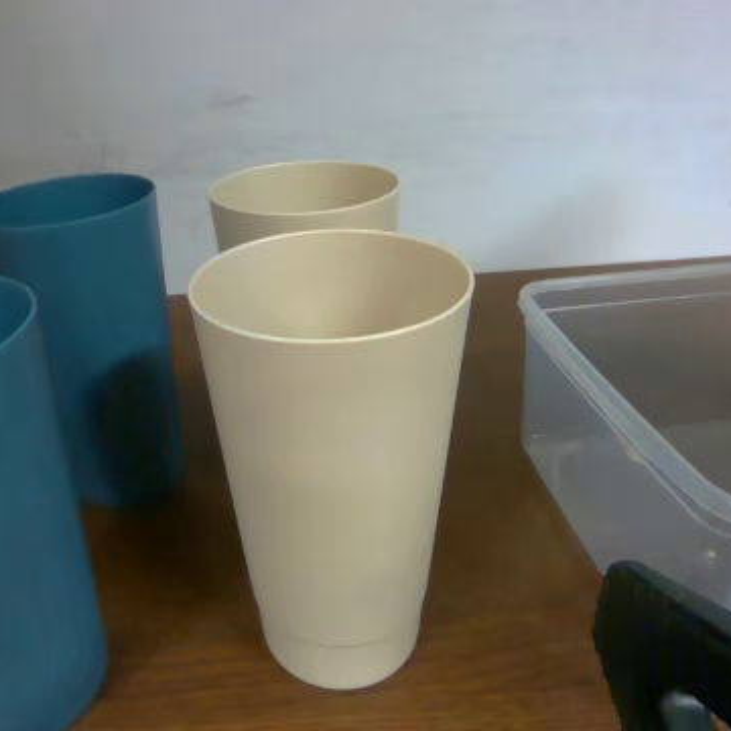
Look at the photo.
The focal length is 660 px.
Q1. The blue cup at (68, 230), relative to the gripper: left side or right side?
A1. left

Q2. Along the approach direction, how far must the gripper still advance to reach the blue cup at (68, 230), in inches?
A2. 8.2 inches

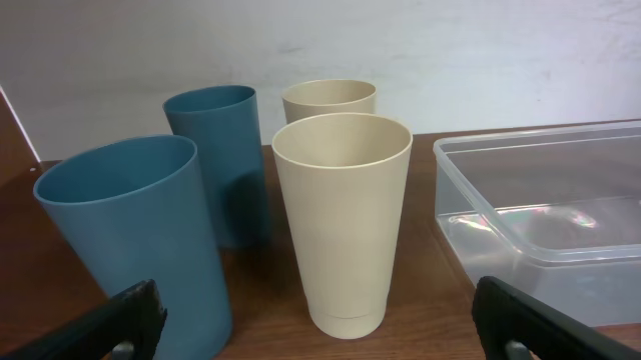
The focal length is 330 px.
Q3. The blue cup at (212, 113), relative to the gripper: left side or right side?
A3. left

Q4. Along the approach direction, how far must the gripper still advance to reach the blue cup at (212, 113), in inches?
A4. 8.2 inches

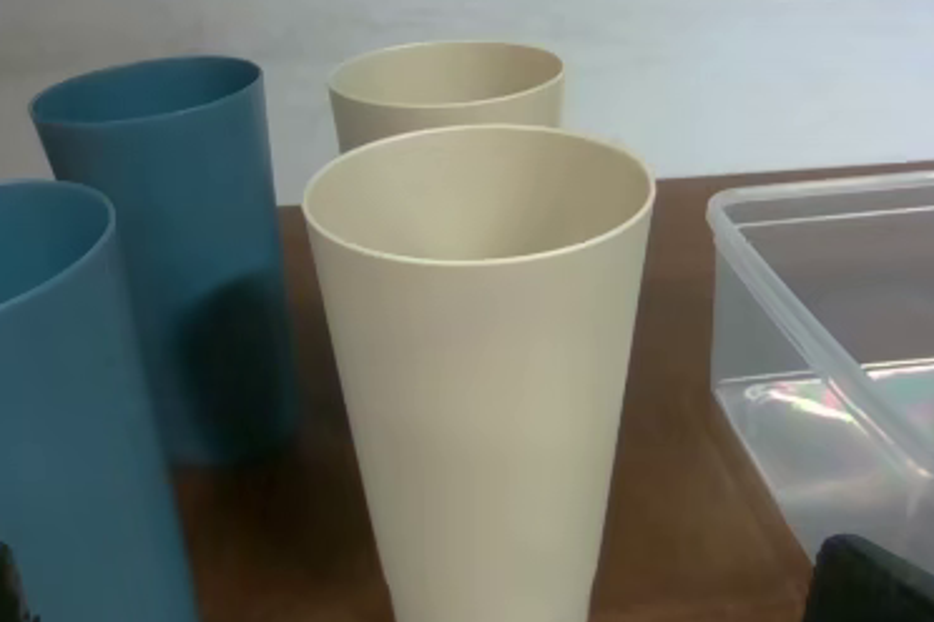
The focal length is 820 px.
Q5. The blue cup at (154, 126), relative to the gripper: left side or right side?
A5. left

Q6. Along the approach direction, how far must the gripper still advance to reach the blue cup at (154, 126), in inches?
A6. 8.2 inches

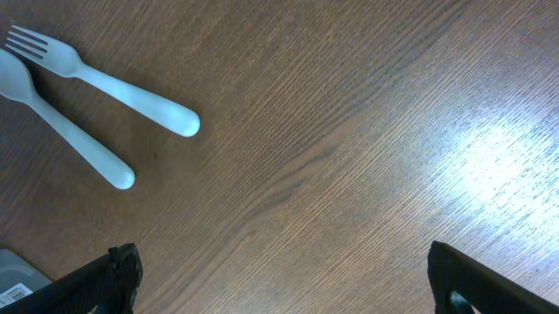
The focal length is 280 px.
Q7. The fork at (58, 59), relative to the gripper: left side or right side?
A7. left

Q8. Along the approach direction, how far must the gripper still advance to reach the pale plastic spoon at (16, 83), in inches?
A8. 6.2 inches

